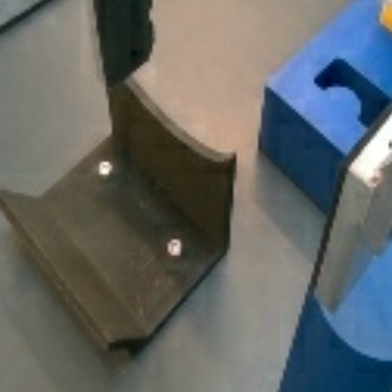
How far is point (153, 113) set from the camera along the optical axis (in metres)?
0.326

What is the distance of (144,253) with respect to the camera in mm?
334

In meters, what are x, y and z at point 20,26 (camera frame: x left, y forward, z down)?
(0.163, 0.460, -0.118)

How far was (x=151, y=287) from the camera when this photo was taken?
1.051ft

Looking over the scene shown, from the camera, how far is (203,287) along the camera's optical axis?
328 mm

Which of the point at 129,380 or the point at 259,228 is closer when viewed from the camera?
the point at 129,380

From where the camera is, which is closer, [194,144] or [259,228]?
[194,144]

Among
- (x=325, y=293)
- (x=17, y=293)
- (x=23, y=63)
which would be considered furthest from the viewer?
(x=23, y=63)

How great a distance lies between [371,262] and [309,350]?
0.031m

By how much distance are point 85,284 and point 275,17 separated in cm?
27.7

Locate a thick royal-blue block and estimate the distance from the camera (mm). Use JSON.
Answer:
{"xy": [331, 138], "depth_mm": 326}

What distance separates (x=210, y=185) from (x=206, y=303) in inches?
2.37

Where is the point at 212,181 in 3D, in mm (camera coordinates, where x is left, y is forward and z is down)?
(-11, 306, -6)

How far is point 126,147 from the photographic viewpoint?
37.6cm

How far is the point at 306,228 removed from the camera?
352 millimetres

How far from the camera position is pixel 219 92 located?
0.420 m

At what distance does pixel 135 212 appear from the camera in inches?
13.79

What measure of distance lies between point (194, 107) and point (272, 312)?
0.154 m
